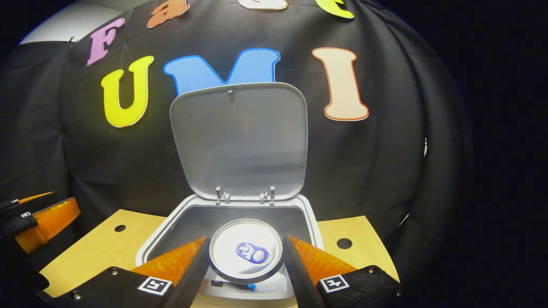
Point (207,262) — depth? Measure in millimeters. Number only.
106
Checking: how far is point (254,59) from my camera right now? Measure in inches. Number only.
16.6
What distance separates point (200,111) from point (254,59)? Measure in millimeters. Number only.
331
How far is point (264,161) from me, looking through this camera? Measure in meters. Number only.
0.257
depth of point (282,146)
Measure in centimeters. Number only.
24.6
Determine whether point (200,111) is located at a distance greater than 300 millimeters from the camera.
no
